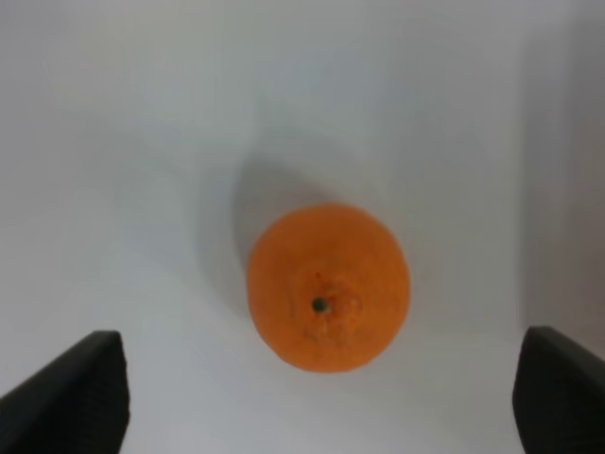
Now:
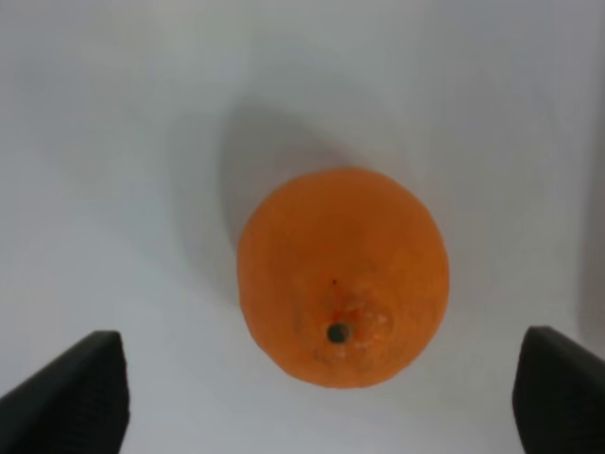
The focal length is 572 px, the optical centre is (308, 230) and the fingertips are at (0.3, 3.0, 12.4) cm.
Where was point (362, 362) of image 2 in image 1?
[340, 336]
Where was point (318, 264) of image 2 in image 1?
[307, 265]
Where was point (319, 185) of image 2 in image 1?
[309, 213]
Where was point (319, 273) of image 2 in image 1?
[308, 270]
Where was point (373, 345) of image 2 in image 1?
[348, 323]
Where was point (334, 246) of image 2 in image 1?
[318, 252]
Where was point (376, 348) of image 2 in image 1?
[351, 326]
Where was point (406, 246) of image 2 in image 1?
[373, 253]
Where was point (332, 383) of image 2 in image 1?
[318, 365]
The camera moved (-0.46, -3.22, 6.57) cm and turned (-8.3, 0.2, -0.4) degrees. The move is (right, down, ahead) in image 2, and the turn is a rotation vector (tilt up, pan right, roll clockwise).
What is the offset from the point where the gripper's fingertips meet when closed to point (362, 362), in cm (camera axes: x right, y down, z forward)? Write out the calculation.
Same point in image 1: (340, 336)
Lens distortion: small
With the camera's turn undone = (340, 336) rotated by (8.3, -0.2, 0.4) degrees = (337, 252)
Parallax in y = 252 - 362 = -110 px
Pixels from centre = 252 - 230 = 22 px
Depth = (focal length * move down - pixels from centre * move ahead) / parallax = (572 * (-3.22) - 22 * 6.57) / (-110) = (-1841.84 - 144.54) / (-110) = -1986.38 / (-110) = 18.1 cm
Right of the camera = (x - centre x) * depth / focal length = (362 - 308) * 18.1 / 572 = 1.7 cm
Down from the camera = (y - centre y) * depth / focal length = (362 - 230) * 18.1 / 572 = 4.2 cm
Offset = (right, down, depth) - fingertips = (1.7, 4.2, 18.1) - (0.3, 3.0, 12.4) = (1.4, 1.2, 5.7) cm
Would closing now pinch that exact spot? no
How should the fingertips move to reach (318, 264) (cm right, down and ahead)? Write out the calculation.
Same point in image 1: (307, 265)
Lens distortion: small
With the camera's turn undone = (307, 265) rotated by (8.3, -0.2, 0.4) degrees = (305, 182)
Parallax in y = 182 - 264 = -82 px
Pixels from centre = 182 - 230 = -48 px
Depth = (focal length * move down - pixels from centre * move ahead) / parallax = (572 * (-3.22) - (-48) * 6.57) / (-82) = (-1841.84 - (-315.36)) / (-82) = -1526.48 / (-82) = 18.6 cm
Right of the camera = (x - centre x) * depth / focal length = (318 - 308) * 18.6 / 572 = 0.3 cm
Down from the camera = (y - centre y) * depth / focal length = (264 - 230) * 18.6 / 572 = 1.1 cm
Offset = (right, down, depth) - fingertips = (0.3, 1.1, 18.6) - (0.3, 3.0, 12.4) = (0.0, -1.9, 6.2) cm
Would closing now pinch that exact spot? no
